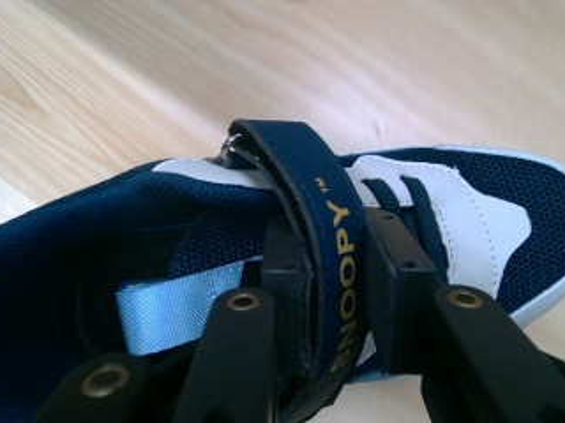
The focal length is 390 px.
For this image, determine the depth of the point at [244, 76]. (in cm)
21.7
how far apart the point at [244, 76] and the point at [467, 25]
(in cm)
13.9
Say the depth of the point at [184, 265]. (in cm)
10.7
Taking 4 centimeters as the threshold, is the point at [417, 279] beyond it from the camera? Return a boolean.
True
